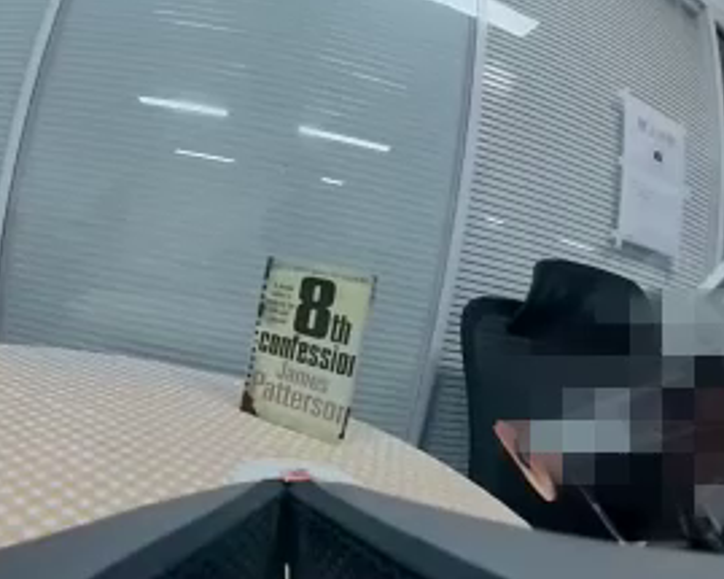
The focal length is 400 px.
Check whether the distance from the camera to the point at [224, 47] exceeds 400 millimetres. Yes.
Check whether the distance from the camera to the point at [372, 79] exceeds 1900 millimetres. No.
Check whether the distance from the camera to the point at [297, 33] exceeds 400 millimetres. Yes.
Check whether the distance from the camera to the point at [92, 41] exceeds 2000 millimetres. No.
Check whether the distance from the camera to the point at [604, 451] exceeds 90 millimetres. Yes.
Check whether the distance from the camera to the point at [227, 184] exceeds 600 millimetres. Yes.
